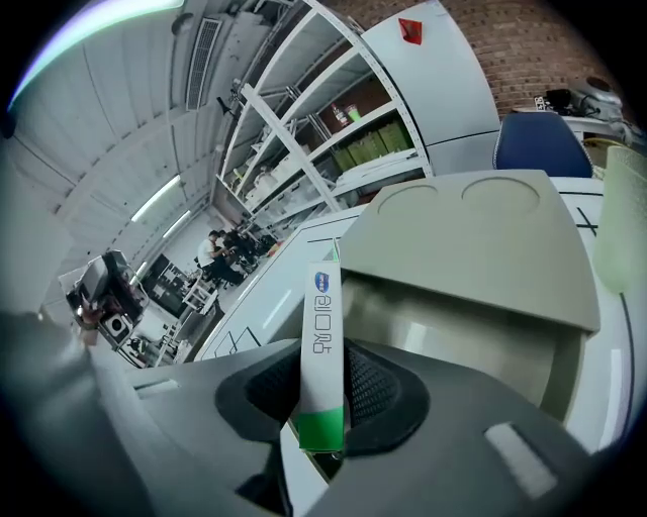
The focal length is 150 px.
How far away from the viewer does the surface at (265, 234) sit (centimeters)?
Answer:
367 cm
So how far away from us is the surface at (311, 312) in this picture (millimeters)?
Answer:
97 mm
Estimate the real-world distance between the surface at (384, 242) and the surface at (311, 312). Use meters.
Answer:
0.11 m
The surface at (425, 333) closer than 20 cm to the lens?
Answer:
Yes
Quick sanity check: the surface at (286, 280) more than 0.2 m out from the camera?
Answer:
Yes
